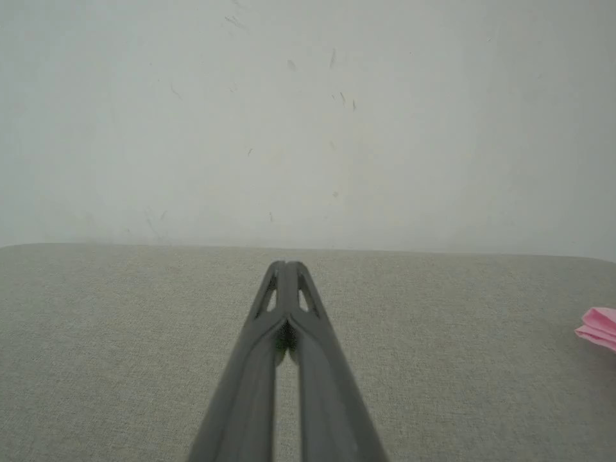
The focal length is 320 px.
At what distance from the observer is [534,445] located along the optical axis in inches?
8.48

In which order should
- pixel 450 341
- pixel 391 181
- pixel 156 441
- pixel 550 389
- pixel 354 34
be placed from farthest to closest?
pixel 391 181 > pixel 354 34 > pixel 450 341 > pixel 550 389 > pixel 156 441

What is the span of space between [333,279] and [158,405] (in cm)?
22.7

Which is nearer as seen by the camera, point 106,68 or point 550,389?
point 550,389

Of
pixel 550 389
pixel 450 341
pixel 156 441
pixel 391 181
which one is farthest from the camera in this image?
pixel 391 181

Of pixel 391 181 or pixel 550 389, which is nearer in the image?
pixel 550 389

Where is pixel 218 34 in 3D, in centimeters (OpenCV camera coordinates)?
(-13.6, -29.8, 46.7)

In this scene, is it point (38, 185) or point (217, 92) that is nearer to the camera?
point (217, 92)

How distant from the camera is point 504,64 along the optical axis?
0.454 m

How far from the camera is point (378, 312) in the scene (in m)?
0.333

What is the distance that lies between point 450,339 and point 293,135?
1.252 feet

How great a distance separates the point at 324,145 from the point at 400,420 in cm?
41.6

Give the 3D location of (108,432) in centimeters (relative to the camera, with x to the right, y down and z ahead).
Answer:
(-14.6, 14.7, 21.8)

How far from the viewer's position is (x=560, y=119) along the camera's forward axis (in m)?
0.483

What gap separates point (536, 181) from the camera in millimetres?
531

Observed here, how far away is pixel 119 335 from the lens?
0.980 feet

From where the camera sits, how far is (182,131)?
54.3cm

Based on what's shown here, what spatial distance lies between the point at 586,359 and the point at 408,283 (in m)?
0.170

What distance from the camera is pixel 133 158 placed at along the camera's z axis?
577 mm

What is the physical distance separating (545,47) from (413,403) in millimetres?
497

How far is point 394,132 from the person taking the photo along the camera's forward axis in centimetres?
51.4

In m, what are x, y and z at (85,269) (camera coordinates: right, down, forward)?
(-0.313, 0.054, 0.424)

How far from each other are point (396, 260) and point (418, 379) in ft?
0.651
